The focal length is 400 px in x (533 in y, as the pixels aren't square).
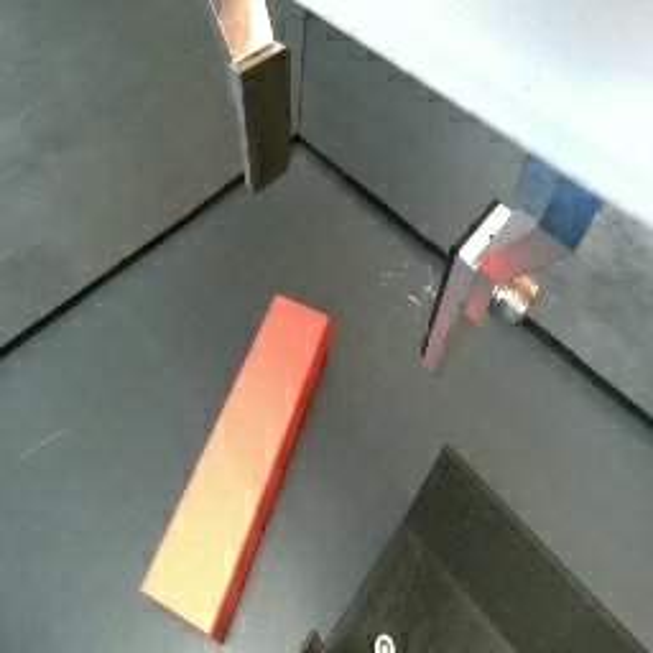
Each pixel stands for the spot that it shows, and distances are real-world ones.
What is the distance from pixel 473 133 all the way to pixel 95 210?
0.955ft

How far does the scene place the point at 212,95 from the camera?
0.343 meters

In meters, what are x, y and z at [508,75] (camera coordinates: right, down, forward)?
(0.031, -0.032, 0.065)

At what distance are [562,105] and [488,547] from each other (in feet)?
0.589

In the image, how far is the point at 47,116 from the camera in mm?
280

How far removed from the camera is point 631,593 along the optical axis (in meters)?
0.211

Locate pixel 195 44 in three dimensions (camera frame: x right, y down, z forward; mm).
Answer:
(-104, -180, 333)

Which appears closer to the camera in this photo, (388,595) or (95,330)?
(388,595)

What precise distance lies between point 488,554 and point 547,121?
17.9cm

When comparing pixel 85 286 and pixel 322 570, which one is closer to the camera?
pixel 322 570

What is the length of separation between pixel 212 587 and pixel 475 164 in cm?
27.9

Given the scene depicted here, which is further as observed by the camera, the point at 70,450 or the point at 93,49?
the point at 93,49

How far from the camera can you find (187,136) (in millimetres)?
333

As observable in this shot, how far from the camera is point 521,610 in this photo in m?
0.190

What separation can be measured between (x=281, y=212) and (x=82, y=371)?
18.0 cm

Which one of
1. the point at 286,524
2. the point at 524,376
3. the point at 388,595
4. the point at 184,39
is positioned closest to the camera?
the point at 388,595

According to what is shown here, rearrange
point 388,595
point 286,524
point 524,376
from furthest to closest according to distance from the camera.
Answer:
point 524,376 > point 286,524 > point 388,595

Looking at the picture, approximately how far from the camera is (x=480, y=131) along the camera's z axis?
11.95 inches

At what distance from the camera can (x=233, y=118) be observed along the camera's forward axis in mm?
354

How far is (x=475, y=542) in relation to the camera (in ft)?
0.658

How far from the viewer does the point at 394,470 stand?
0.793 ft

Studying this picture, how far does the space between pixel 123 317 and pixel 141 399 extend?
0.192ft

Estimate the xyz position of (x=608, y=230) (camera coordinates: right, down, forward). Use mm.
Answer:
(192, -49, 262)
